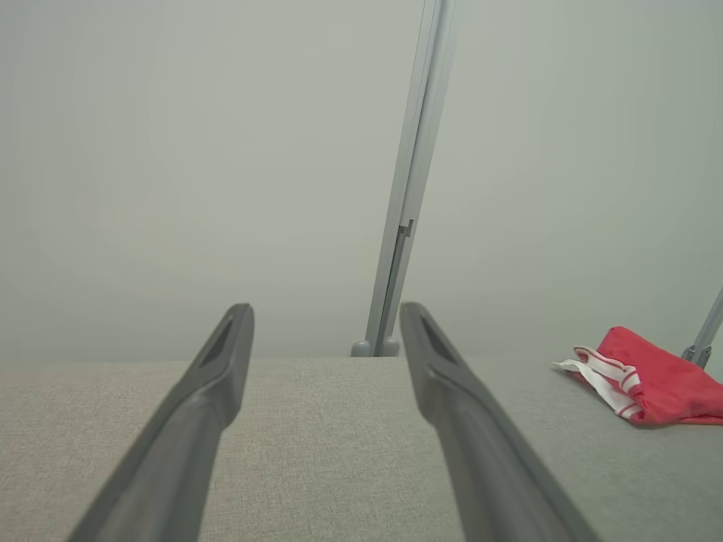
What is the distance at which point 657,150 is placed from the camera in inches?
33.22

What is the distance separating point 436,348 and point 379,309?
2.322 feet

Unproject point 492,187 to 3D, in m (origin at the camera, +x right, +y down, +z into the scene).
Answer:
(0.263, -0.167, 0.775)

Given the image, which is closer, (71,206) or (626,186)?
(71,206)

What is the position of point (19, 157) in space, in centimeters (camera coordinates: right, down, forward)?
(-50.7, -16.8, 50.3)

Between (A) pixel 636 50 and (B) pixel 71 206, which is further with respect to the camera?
(A) pixel 636 50

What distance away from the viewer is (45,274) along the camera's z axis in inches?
22.30

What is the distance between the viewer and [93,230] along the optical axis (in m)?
0.57

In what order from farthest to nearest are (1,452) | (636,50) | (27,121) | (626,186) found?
(626,186)
(636,50)
(27,121)
(1,452)

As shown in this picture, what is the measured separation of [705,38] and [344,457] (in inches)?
42.50

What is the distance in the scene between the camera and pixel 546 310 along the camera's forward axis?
0.92 meters

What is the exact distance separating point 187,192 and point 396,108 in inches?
15.28

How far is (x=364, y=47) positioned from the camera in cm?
61.1

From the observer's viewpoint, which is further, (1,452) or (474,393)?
(1,452)

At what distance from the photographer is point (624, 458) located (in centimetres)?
36.0

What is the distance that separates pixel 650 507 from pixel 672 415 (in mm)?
162

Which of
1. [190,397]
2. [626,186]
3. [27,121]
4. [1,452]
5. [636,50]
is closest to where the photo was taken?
[190,397]

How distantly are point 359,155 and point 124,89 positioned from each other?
1.259 ft

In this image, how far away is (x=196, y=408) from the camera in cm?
7.1

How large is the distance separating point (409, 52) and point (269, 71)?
0.24m

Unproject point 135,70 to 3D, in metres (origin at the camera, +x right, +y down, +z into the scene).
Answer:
(-0.333, -0.297, 0.518)

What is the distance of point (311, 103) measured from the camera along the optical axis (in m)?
0.61

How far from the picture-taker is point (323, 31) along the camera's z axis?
58.4 centimetres
